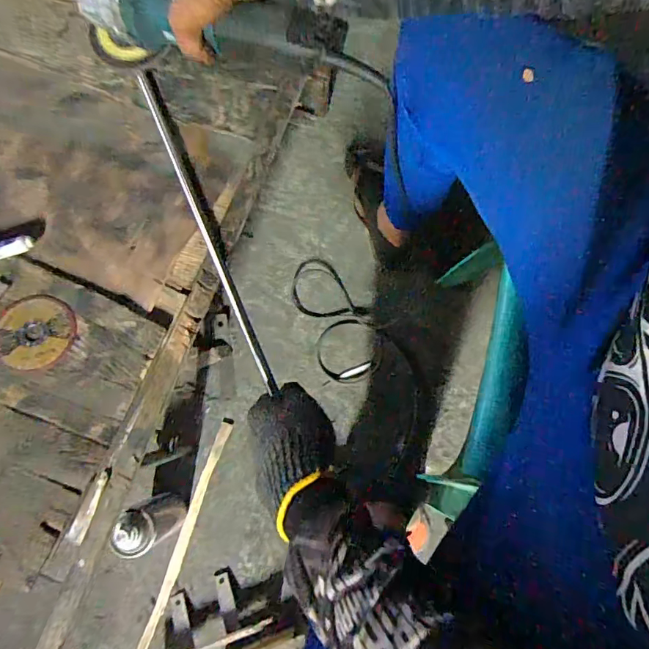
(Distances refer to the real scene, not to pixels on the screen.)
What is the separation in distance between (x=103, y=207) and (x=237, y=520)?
0.543m

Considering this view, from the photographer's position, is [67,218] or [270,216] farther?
[270,216]

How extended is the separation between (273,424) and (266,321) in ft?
1.464

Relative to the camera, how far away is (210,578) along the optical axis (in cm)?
75.6

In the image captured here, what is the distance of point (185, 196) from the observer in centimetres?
48.2

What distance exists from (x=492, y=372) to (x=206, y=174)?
354 millimetres

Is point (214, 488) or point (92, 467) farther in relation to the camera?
point (214, 488)

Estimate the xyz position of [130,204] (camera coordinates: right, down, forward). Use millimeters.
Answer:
(-195, -120, 475)

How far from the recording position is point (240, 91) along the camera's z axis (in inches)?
19.86

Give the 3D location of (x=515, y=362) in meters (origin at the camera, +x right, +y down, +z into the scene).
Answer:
(0.179, 0.036, 0.452)

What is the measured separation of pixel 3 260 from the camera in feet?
1.474

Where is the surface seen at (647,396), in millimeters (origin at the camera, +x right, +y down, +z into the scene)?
(183, 41, 274)

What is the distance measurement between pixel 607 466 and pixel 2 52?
67.7cm

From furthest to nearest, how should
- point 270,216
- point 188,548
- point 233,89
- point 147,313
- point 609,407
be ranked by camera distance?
point 270,216 > point 188,548 > point 233,89 > point 147,313 > point 609,407

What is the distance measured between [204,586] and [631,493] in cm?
67.6

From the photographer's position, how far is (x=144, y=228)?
0.472 m

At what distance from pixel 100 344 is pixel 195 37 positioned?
0.291 metres

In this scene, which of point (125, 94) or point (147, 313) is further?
point (125, 94)

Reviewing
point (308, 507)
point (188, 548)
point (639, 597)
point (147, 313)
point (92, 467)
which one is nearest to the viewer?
point (639, 597)

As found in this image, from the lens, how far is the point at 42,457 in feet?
1.326

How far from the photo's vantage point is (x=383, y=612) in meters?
0.294

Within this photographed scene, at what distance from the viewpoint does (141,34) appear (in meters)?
0.437

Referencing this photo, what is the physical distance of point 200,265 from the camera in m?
0.477
